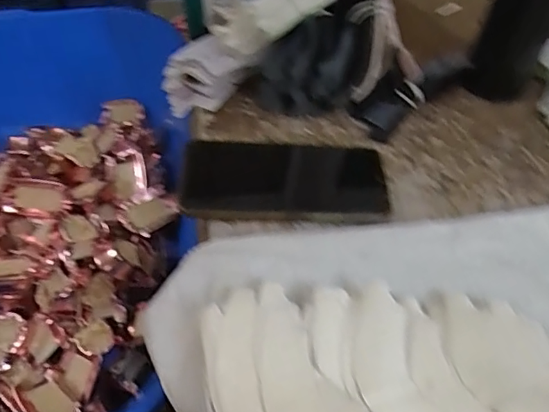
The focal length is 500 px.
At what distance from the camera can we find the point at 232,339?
29.7cm

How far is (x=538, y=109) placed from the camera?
483 millimetres

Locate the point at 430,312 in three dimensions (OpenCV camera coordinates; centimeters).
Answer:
(10.3, 7.1, 33.0)

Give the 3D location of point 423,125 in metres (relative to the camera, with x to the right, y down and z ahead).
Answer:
(0.138, -0.074, 0.463)

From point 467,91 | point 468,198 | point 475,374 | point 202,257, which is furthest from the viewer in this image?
point 467,91

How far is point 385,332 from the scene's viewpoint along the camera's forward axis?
301mm

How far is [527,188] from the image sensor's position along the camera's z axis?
1.374 feet

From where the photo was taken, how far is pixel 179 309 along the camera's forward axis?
341 millimetres

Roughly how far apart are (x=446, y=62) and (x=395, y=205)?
0.185m

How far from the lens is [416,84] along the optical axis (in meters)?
0.471

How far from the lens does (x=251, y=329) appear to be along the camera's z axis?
0.299 meters

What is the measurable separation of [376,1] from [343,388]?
0.346 m

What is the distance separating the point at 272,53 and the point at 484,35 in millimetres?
201

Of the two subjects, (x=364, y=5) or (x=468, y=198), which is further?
(x=364, y=5)

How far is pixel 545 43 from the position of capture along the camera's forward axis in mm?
477

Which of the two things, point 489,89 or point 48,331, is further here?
point 489,89

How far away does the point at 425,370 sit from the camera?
28.6 centimetres

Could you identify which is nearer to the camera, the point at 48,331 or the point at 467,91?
the point at 48,331

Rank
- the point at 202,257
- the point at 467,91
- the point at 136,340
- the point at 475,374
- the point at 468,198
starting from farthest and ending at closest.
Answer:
the point at 467,91 > the point at 136,340 > the point at 468,198 > the point at 202,257 > the point at 475,374

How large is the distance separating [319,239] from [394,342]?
0.096 m

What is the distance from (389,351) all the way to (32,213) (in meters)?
0.354

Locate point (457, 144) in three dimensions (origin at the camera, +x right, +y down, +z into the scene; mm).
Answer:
(166, -56, 452)

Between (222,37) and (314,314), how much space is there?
10.53 inches
